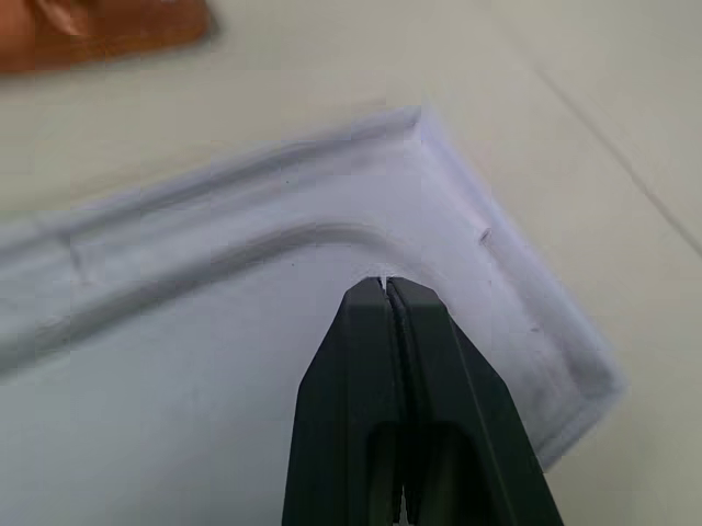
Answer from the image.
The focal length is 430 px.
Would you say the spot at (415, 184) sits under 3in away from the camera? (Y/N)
N
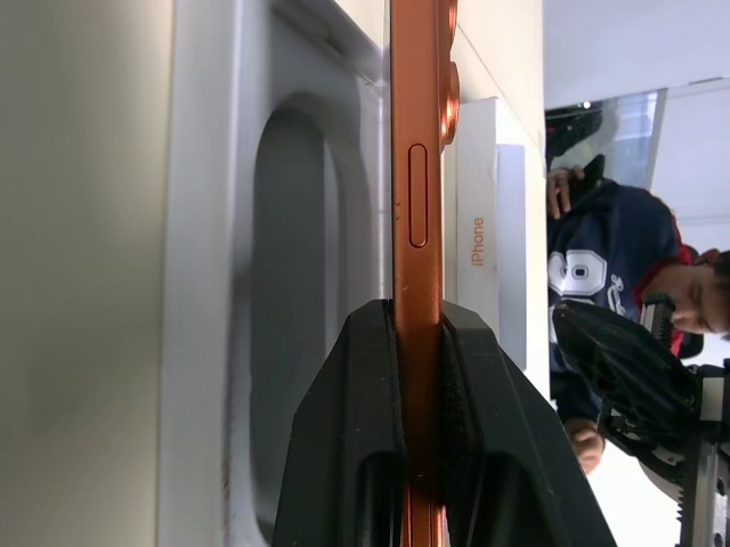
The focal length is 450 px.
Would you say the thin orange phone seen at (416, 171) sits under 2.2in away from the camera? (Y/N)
N
